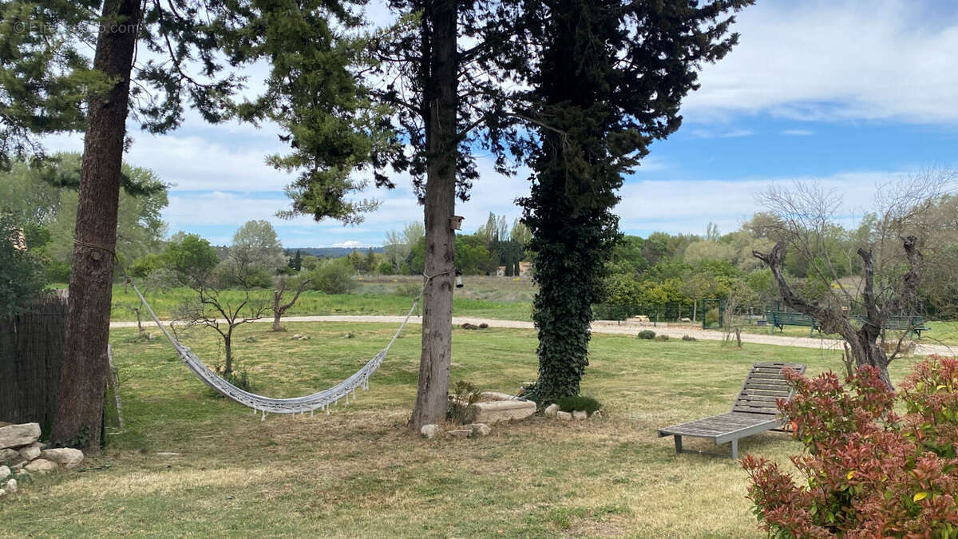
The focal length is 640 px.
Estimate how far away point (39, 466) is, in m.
5.578
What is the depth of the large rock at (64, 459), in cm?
584.8
